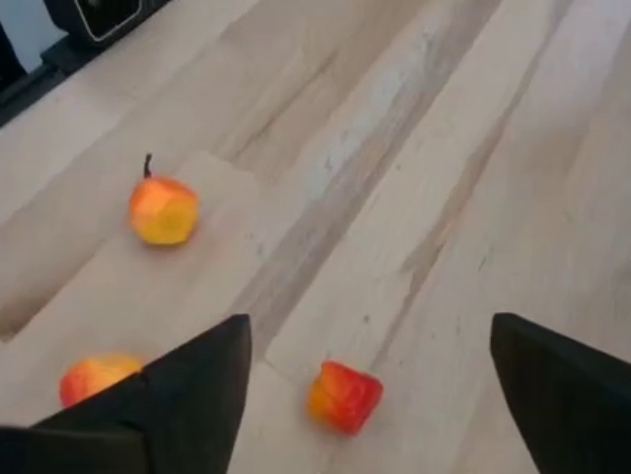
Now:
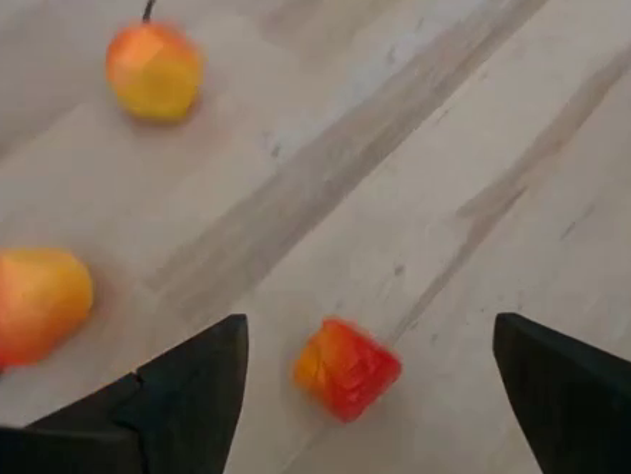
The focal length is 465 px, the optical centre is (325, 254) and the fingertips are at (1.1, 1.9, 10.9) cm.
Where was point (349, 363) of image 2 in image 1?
[346, 390]
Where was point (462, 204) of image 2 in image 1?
[402, 263]
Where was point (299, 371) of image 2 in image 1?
[312, 404]
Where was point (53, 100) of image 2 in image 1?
[86, 244]
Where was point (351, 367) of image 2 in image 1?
[347, 393]
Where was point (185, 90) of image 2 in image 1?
[188, 220]
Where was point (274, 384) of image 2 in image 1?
[293, 421]
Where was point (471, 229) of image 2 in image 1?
[412, 281]
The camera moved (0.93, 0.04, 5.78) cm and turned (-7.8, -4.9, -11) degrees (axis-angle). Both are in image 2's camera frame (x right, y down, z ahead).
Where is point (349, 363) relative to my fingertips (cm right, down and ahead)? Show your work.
In image 1: (346, 390)
Lens distortion: small
Corrected for the turn = (346, 390) rotated by (7.8, 4.9, 11) degrees = (365, 330)
Shift in y = 330 - 363 = -33 px
Pixels from centre = 330 - 254 = 76 px
Depth = (focal length * move down - pixels from centre * move ahead) / shift = (465 * 0.04 - 76 * 5.78) / (-33) = (18.6 - 439.28) / (-33) = -420.68 / (-33) = 12.7 cm
Right of the camera = (x - centre x) * depth / focal length = (349 - 325) * 12.7 / 465 = 0.7 cm
Down from the camera = (y - centre y) * depth / focal length = (363 - 254) * 12.7 / 465 = 3.0 cm
From the fingertips = (right, down, depth) - fingertips = (0.7, 3.0, 12.7) - (1.1, 1.9, 10.9) = (-0.4, 1.1, 1.8) cm
Between the fingers? maybe
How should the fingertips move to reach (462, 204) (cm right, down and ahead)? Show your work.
In image 1: (402, 263)
Lens distortion: small
Corrected for the turn = (402, 263) rotated by (7.8, 4.9, 11) degrees = (447, 218)
Shift in x = 447 - 462 = -15 px
Pixels from centre = 447 - 325 = 122 px
Depth = (focal length * move right - pixels from centre * move ahead) / shift = (465 * 0.93 - 122 * 5.78) / (-15) = (432.45 - 705.16) / (-15) = -272.71 / (-15) = 18.2 cm
Right of the camera = (x - centre x) * depth / focal length = (462 - 325) * 18.2 / 465 = 5.4 cm
Down from the camera = (y - centre y) * depth / focal length = (204 - 254) * 18.2 / 465 = -2.0 cm
From the fingertips = (right, down, depth) - fingertips = (5.4, -2.0, 18.2) - (1.1, 1.9, 10.9) = (4.3, -3.9, 7.3) cm
Between the fingers? no
